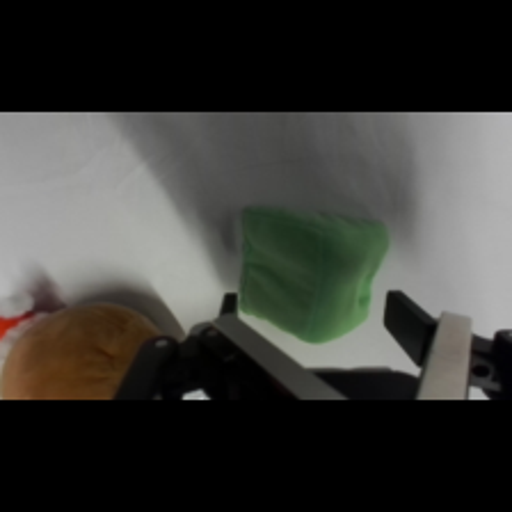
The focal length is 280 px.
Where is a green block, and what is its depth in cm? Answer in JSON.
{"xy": [307, 275], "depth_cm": 15.3}
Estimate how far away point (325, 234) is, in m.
0.143
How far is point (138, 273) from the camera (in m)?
0.198
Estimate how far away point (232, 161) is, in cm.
17.2
